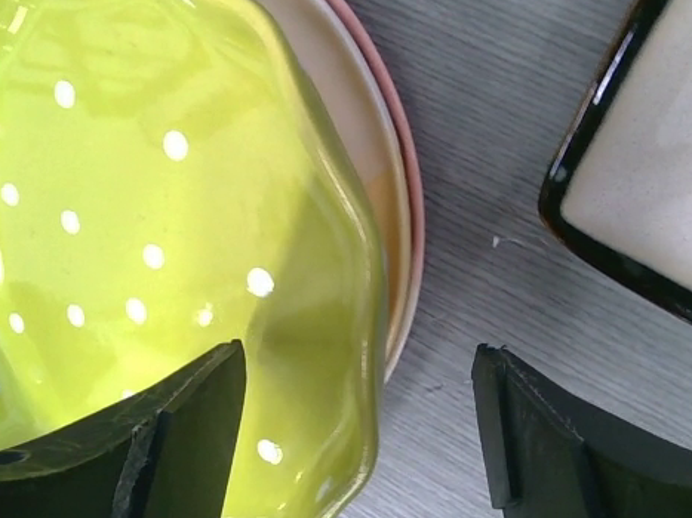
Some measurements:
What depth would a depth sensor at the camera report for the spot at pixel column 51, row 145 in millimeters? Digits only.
192
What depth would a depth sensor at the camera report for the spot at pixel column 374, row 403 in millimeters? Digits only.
143
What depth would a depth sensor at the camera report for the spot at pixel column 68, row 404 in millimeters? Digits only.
216
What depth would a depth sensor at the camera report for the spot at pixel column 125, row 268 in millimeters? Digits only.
189
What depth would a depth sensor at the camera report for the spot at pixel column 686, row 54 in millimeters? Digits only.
114
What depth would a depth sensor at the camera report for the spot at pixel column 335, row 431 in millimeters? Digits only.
154
